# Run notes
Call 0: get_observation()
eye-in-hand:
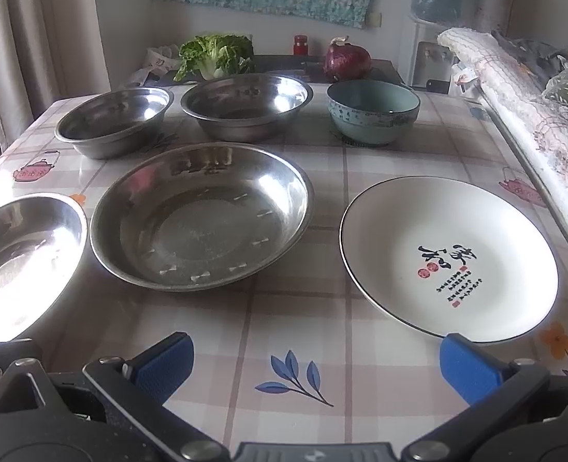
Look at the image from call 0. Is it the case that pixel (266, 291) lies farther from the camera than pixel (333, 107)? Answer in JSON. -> {"value": false}
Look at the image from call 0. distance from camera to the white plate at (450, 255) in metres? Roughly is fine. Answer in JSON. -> {"value_m": 0.30}
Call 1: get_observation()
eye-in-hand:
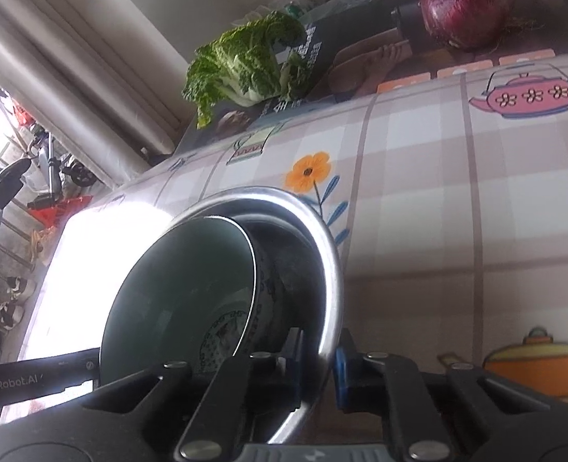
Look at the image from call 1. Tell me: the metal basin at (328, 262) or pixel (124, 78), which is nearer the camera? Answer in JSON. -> {"value": "metal basin at (328, 262)"}
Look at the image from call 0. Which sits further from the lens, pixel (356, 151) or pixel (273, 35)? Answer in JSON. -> {"value": "pixel (273, 35)"}
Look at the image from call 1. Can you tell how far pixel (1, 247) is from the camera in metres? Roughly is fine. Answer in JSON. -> {"value_m": 1.92}
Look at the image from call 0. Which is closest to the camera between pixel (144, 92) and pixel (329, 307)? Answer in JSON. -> {"value": "pixel (329, 307)"}
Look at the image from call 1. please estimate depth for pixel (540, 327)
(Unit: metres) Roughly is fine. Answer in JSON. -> {"value_m": 0.13}
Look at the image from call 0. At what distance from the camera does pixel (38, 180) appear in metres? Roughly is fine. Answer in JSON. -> {"value_m": 0.43}
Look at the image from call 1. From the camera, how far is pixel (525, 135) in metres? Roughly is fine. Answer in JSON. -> {"value_m": 0.19}
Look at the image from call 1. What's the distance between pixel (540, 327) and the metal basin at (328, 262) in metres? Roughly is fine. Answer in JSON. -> {"value_m": 0.10}
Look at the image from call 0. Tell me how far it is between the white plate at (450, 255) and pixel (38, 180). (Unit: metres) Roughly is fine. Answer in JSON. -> {"value_m": 0.49}
